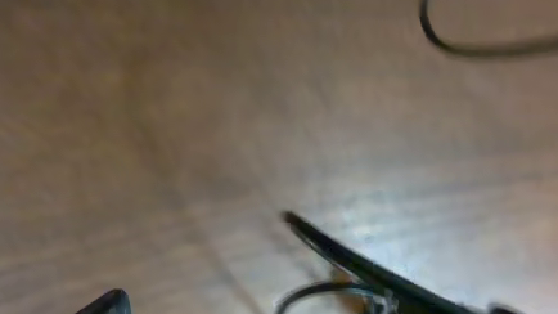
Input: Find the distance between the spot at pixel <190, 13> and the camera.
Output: 16.1 cm
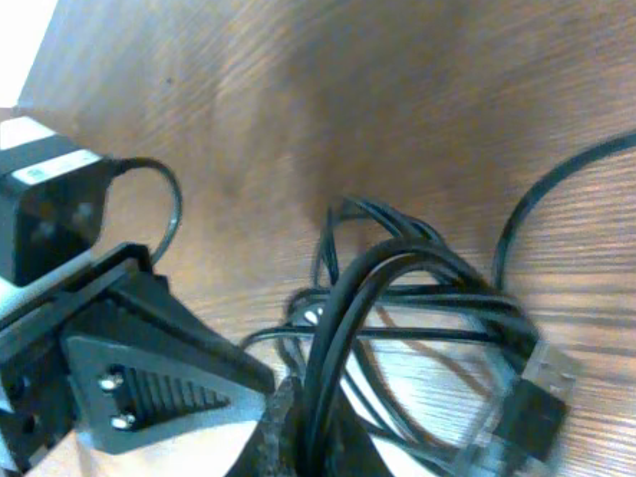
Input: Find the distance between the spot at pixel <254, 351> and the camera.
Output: 32.4 cm
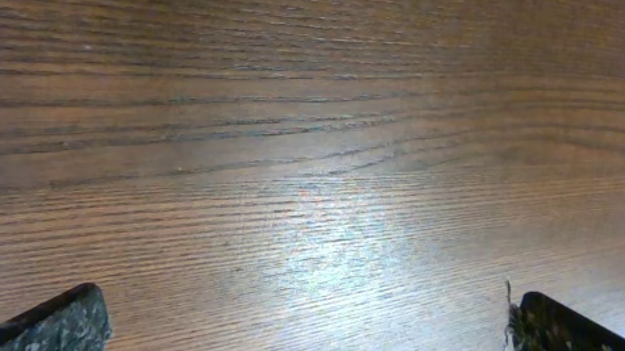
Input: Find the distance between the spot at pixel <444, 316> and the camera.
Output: 22.1 cm
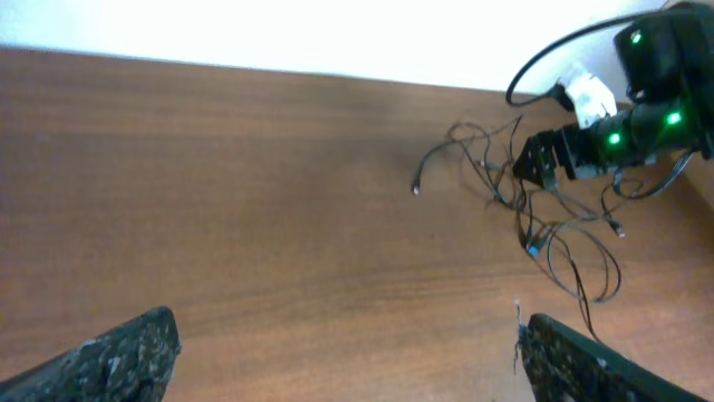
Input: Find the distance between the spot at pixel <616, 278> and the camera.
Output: 61.2 cm
